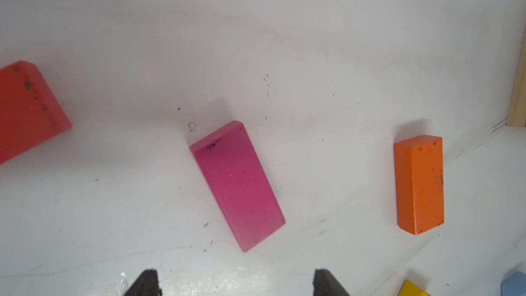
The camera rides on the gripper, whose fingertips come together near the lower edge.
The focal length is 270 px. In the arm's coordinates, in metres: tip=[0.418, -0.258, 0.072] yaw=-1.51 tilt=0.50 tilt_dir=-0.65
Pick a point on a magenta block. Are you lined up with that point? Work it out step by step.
Magenta block: at (237, 185)
Where the gripper would land: (202, 221)
Error right in the picture ≈ 0.015 m
Error up in the picture ≈ 0.021 m
Picture right, in the arm's axes = (cos(yaw), sin(yaw)) = (cos(-1.51), sin(-1.51)) = (0.061, -0.998)
Picture up, in the arm's axes = (-sin(yaw), cos(yaw)) = (0.998, 0.061)
Move = error right × picture right + error up × picture up = 0.015 × (0.061, -0.998) + 0.021 × (0.998, 0.061) = (0.022, -0.014) m
Target = tip + move = (0.418, -0.258) + (0.022, -0.014) = (0.440, -0.272) m
Distance to move = √(0.022² + (-0.014)²) = 0.026 m
Lined up (within 0.02 m)? 0.026 ≥ 0.02, so no
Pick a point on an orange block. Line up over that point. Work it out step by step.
Orange block: at (419, 185)
Where the gripper would land: (202, 221)
Error right in the picture ≈ 0.147 m
Error up in the picture ≈ 0.009 m
Picture right, in the arm's axes = (cos(yaw), sin(yaw)) = (cos(-1.51), sin(-1.51)) = (0.061, -0.998)
Picture up, in the arm's axes = (-sin(yaw), cos(yaw)) = (0.998, 0.061)
Move = error right × picture right + error up × picture up = 0.147 × (0.061, -0.998) + 0.009 × (0.998, 0.061) = (0.018, -0.146) m
Target = tip + move = (0.418, -0.258) + (0.018, -0.146) = (0.436, -0.404) m
Distance to move = √(0.018² + (-0.146)²) = 0.147 m
Lined up before the move (within 0.02 m)? 0.147 ≥ 0.02, so no
